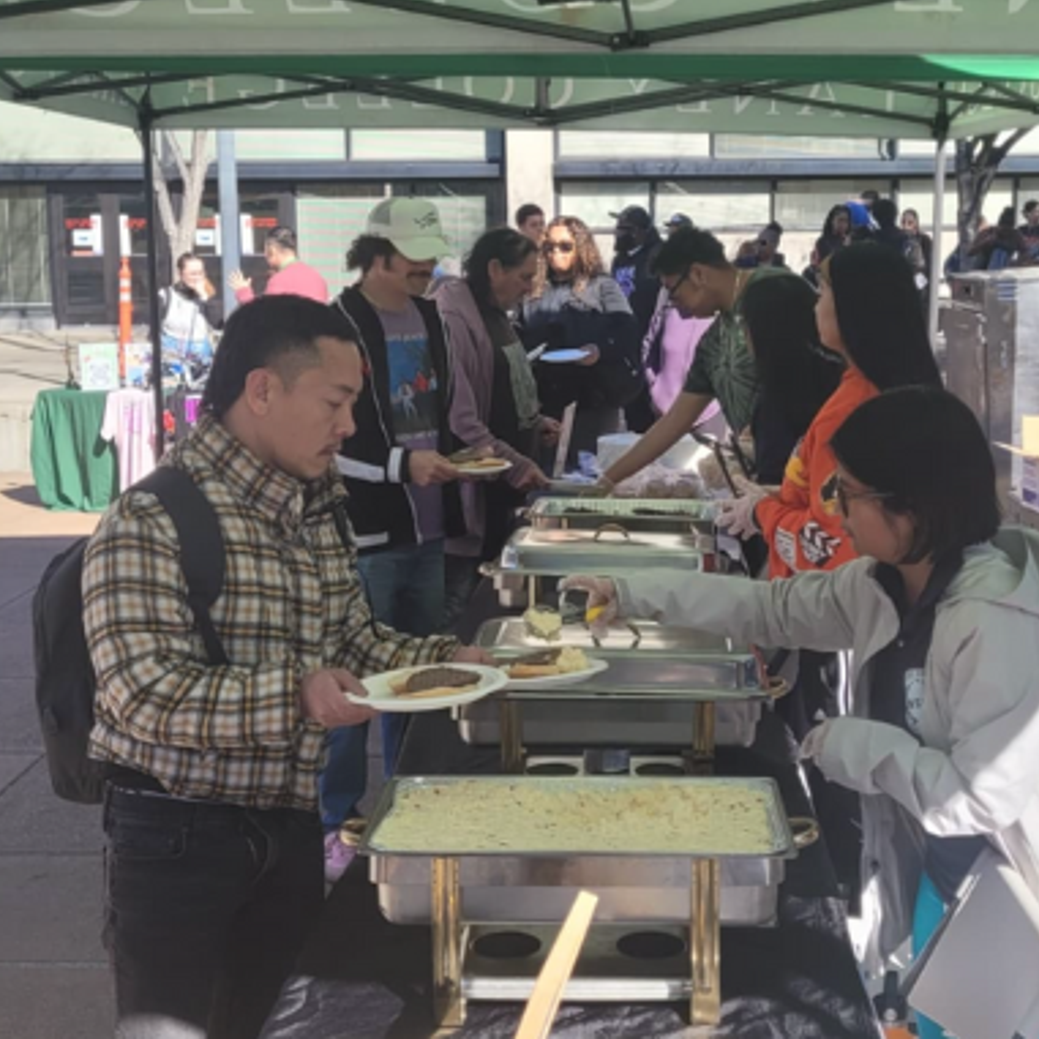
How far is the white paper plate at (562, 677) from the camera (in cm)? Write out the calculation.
Edge pixels: (506, 683), (608, 667)
True size: about 16.5 cm
Size in the image = sqrt((608 - 506)^2 + (683 - 667)^2) = 103 px
Focal length: about 1500 px
Distance = focal length * true size / size in the image = 1500 * 16.5 / 103 = 240.3 cm
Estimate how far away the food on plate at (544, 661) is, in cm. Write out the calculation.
Edge pixels: (507, 668), (590, 662)
True size: about 13.7 cm
Size in the image = sqrt((590 - 507)^2 + (668 - 662)^2) = 83 px
Distance = focal length * true size / size in the image = 1500 * 13.7 / 83 = 247.6 cm
